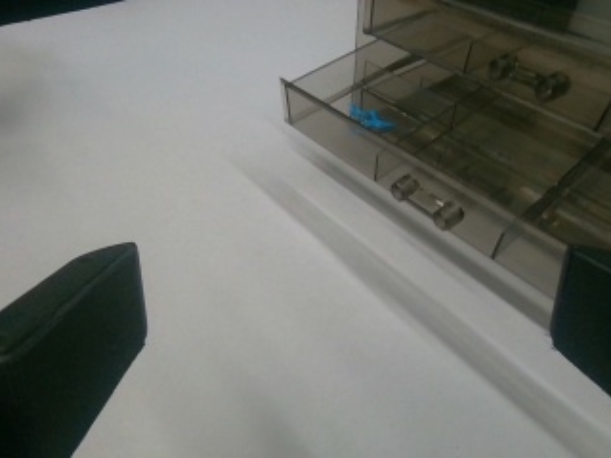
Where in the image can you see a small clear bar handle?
[424, 201]

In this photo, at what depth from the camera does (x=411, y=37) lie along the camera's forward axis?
23.9 centimetres

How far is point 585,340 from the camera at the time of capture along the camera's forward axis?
8.0 centimetres

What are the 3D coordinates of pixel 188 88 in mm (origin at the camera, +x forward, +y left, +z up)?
(365, 104, 124)

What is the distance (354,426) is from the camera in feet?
0.557

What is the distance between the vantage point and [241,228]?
24.7 cm

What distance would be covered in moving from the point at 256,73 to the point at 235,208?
0.593 ft

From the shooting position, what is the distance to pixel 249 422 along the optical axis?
171 millimetres

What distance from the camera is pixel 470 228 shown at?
183mm

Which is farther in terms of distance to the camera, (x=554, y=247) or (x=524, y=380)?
(x=524, y=380)

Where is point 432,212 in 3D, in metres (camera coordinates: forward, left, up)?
(0.189, -0.057, 0.007)

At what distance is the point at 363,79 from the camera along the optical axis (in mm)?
270

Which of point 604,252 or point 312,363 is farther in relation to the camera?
point 312,363

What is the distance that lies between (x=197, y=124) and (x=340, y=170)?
0.407 ft

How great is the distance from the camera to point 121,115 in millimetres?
337

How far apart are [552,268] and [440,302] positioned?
0.060 metres

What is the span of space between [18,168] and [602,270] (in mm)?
339

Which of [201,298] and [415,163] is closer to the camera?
[415,163]
